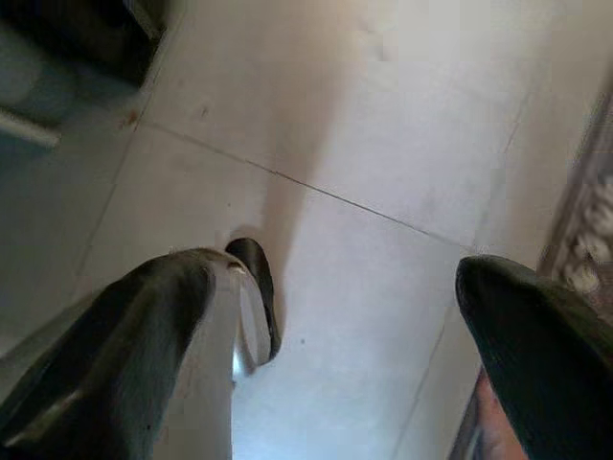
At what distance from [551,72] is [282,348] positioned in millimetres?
681

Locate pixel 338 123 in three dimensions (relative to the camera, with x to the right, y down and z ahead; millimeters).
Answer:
(53, -183, 642)

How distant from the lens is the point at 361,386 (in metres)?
0.66

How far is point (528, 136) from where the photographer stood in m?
0.67

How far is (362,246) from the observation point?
0.66 metres

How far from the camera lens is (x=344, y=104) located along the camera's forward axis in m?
0.64

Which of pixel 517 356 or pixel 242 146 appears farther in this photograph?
pixel 242 146

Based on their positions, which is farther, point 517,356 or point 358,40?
point 358,40

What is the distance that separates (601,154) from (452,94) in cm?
29.2

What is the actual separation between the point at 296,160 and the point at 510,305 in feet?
1.90

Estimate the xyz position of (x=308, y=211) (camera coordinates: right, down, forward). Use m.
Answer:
(0.003, -0.034, 0.649)

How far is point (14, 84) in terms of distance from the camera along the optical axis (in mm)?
508

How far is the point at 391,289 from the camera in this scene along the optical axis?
661 millimetres

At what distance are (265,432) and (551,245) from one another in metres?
0.60

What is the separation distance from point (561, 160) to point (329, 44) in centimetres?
46.0

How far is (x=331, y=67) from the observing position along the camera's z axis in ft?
2.09

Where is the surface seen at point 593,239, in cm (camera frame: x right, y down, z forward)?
(51.0, 1.2, 67.8)

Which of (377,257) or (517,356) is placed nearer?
(517,356)

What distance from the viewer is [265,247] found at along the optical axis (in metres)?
0.65

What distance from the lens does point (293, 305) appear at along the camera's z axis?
2.155 ft

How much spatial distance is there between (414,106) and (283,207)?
28.4cm
